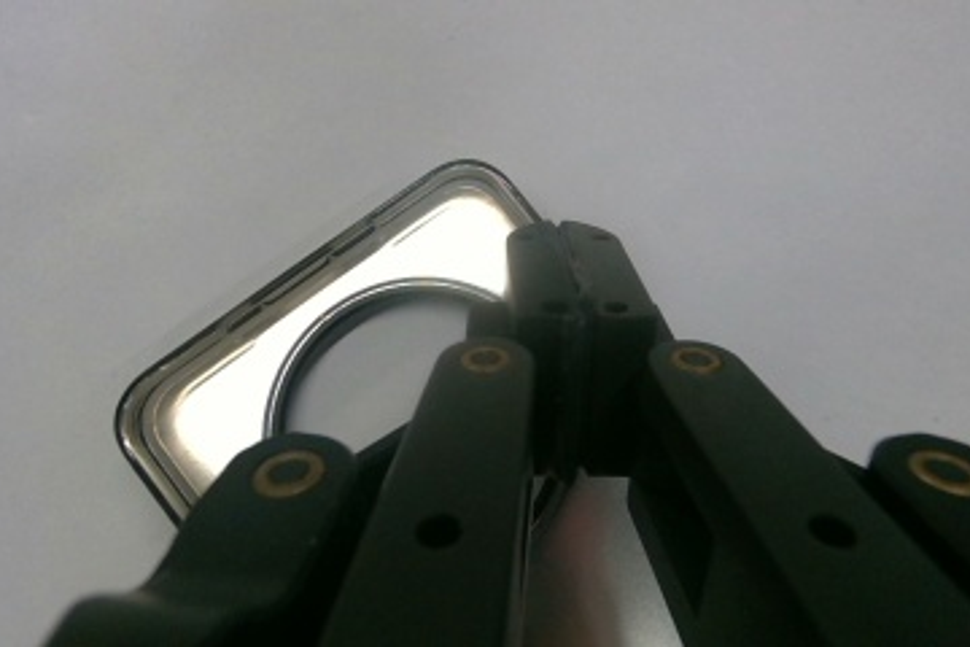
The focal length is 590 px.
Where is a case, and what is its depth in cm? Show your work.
Position in the image: (254, 378)
Endpoints: (132, 466), (521, 194)
Size in the image = sqrt((521 - 132)**2 + (466 - 194)**2) = 475 px
True size ~ 8.8 cm
Distance from the camera = focal length * true size / size in the image = 590 * 8.8 / 475 = 10.9 cm
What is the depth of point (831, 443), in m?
0.115
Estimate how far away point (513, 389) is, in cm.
7.4
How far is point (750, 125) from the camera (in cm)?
12.7
